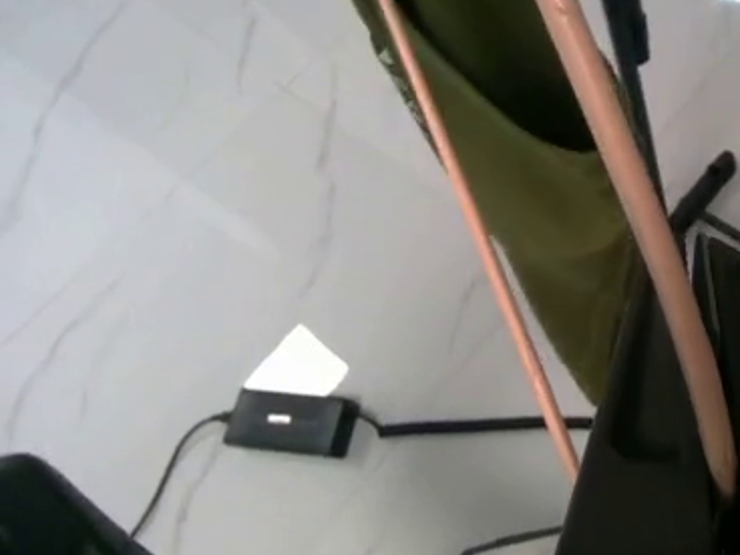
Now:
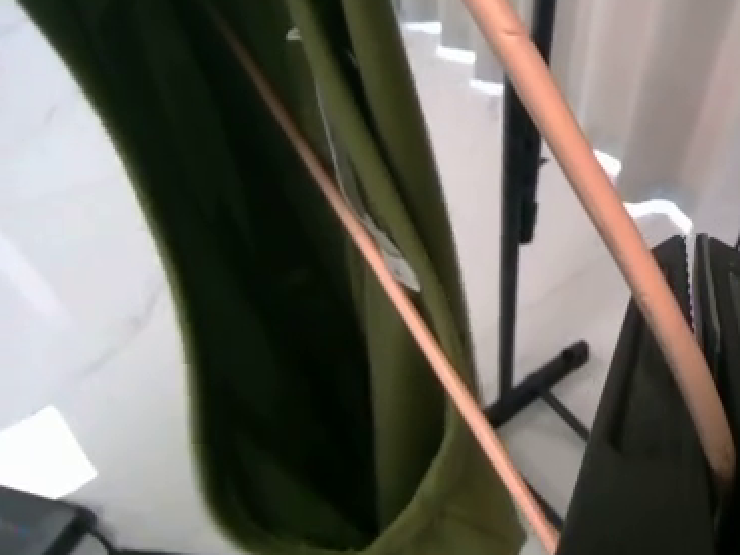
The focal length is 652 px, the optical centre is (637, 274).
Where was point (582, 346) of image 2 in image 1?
[726, 159]
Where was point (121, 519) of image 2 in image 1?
[377, 402]
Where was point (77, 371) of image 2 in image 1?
[299, 291]
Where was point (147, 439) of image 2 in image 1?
[373, 334]
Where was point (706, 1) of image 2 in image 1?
out of view
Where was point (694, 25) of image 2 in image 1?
out of view
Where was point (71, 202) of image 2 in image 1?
[236, 149]
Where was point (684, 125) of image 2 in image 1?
out of view
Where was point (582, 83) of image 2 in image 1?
out of view
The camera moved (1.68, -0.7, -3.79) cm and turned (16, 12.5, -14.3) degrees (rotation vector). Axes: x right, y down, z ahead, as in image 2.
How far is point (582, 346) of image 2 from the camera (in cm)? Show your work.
Match in image 1: (726, 159)
Lens distortion: small
Corrected for the turn = (726, 159) rotated by (-16, -12.5, 14.3) degrees = (586, 349)
Shift in x = 586 − 582 = 4 px, too small to triangulate
Depth by eye ≈ 127.5 cm
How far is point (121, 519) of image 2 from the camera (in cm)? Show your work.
Match in image 1: (377, 402)
Lens distortion: too large to triangulate
Depth by eye ≈ 95.2 cm
